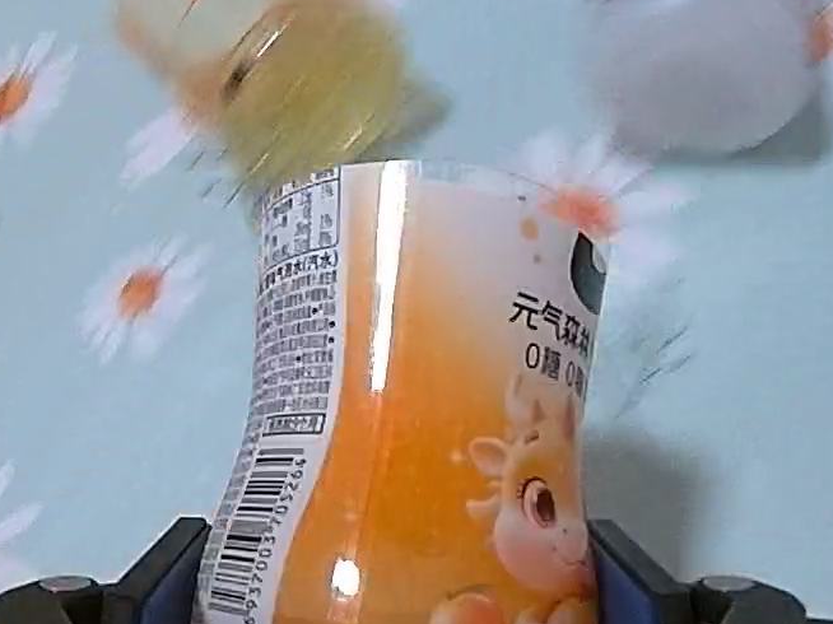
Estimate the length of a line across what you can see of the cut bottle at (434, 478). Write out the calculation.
Physical size ≈ 4.6 cm
Edges: (228, 483), (580, 475)
Size in pixels = sqrt((580 - 228)^2 + (483 - 475)^2) = 352 px
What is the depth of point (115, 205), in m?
0.300
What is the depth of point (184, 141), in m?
0.302
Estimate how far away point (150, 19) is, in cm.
25.8
